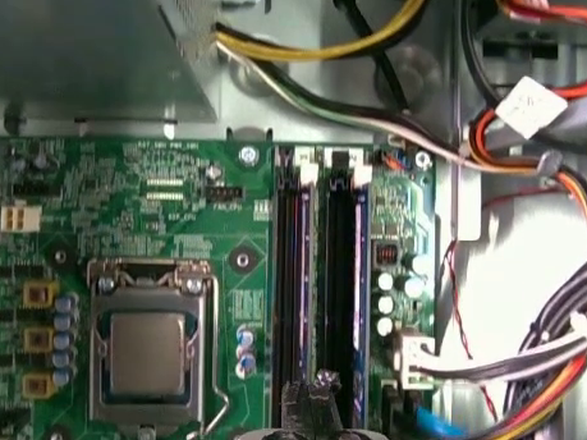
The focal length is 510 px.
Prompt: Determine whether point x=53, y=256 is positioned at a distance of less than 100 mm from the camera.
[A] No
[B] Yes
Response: A

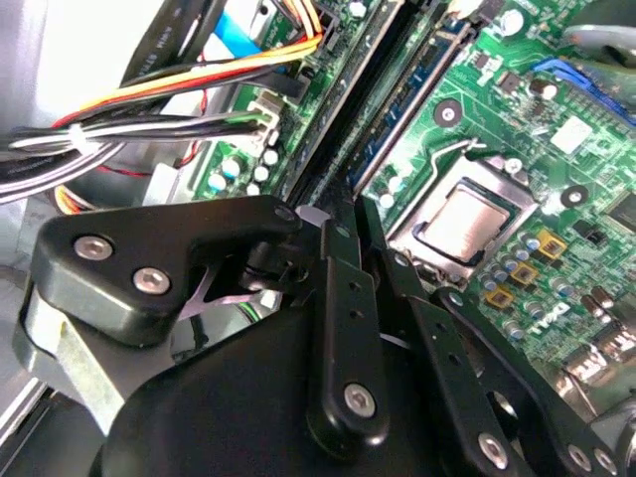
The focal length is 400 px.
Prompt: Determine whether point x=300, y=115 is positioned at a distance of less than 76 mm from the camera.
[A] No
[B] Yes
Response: A

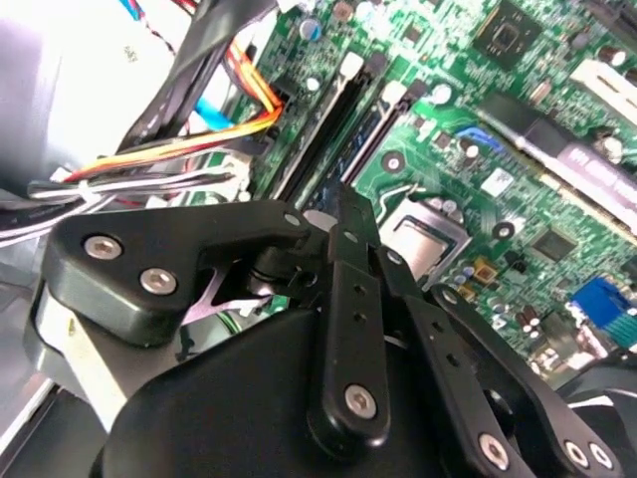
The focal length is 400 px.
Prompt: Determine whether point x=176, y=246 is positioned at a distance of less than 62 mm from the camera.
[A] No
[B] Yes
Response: A

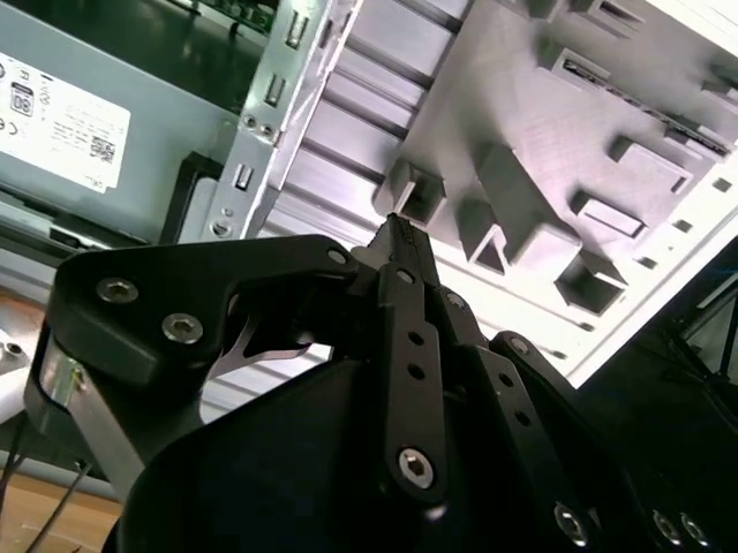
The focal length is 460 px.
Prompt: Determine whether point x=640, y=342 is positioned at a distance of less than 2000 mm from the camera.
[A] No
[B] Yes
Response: B

